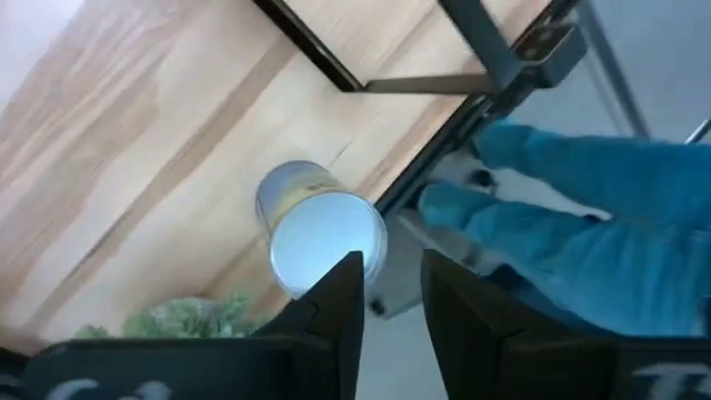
The remaining forward travel before the fingers are even with the can is 8.5 cm.
Relative to the gripper, the can is on the left.
